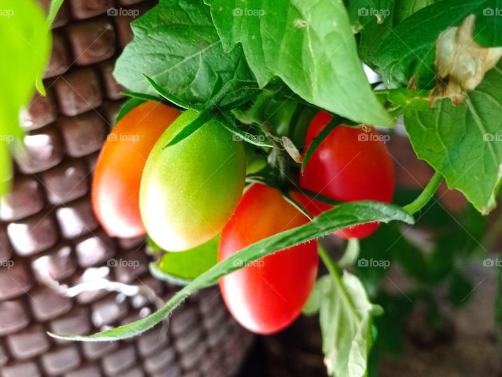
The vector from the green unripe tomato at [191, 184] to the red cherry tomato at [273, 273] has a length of 46 millimeters.
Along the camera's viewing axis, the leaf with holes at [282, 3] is 195 millimeters out.
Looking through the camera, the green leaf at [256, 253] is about 194 millimeters away.
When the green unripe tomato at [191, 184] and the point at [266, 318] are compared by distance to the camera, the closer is the green unripe tomato at [191, 184].
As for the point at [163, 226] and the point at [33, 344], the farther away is the point at [33, 344].
